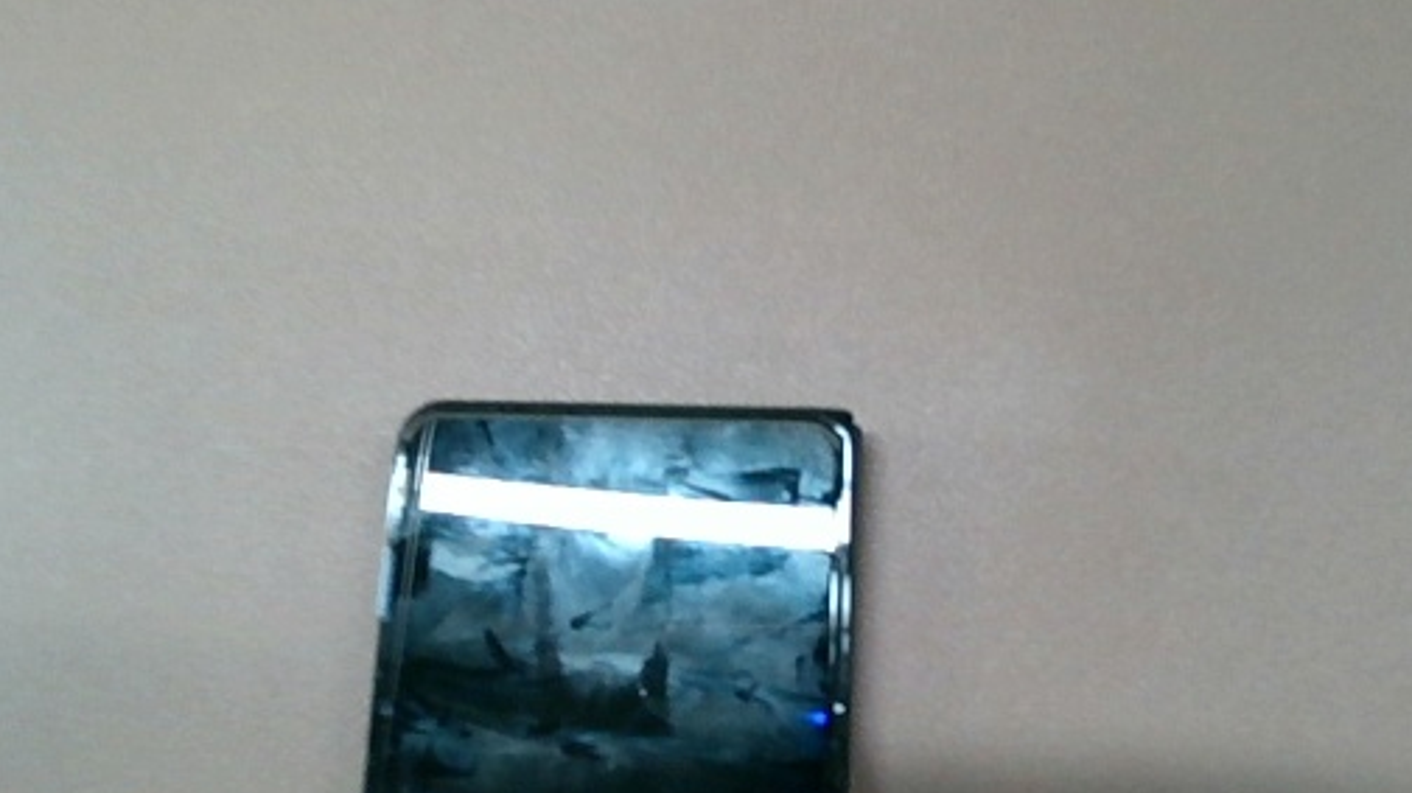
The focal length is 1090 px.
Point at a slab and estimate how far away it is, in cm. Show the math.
Position in the image: (609, 752)
Endpoints: (368, 767), (847, 786)
Span in pixels = √((847 - 368)² + (786 - 767)²) = 479 px
Real span ≈ 7.3 cm
Distance from the camera = focal length · real span / span in pixels = 1090 · 7.3 / 479 = 16.6 cm
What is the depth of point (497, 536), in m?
0.170
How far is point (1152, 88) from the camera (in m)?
0.174
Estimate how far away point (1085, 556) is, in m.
0.165
